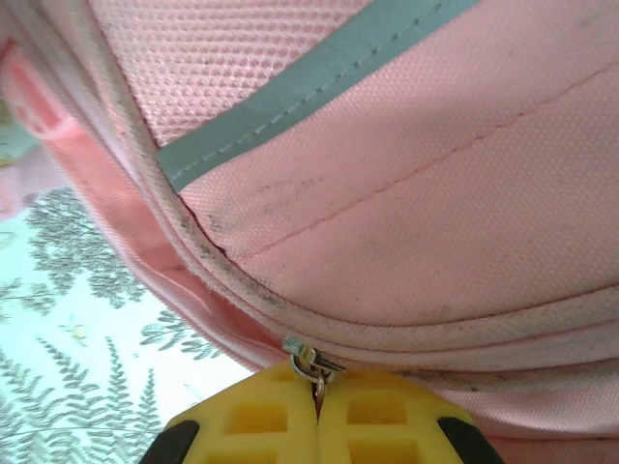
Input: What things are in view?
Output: A pink fabric bag with a zipper, a pale surface with a plant print, and yellow gripper fingers.
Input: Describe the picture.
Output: A close-up shows a slightly dirty pink bag with a grey strip and a metal zipper pull at the yellow gripper's fingertips, over a pale surface printed with plants.
Input: For this image, is the camera closer to the spot at (236, 419) or not, when compared with the spot at (105, 243)? Reply YES or NO.
Output: YES
Input: Estimate how far from the lens the bag located at (406, 193) is.
Output: 6.8 centimetres
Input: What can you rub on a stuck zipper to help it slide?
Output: Candle wax or a pencil tip
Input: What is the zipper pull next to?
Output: The zipper pull is next to the tips of the yellow gripper fingers, at the edge of the pink bag.
